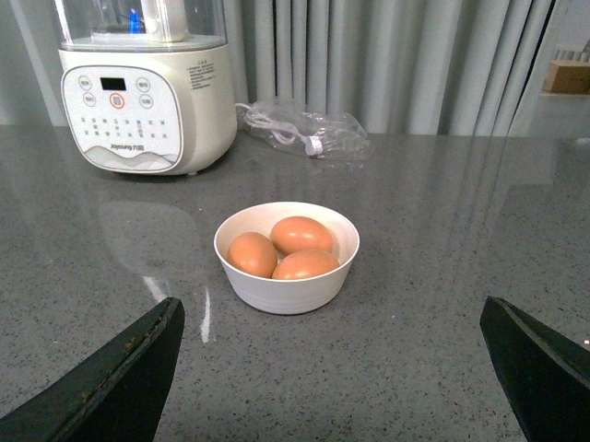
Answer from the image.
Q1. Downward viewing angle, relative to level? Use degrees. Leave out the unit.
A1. 30

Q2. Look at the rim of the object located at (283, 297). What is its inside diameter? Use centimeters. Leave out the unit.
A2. 11

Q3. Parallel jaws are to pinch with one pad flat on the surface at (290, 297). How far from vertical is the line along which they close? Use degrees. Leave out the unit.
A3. 75

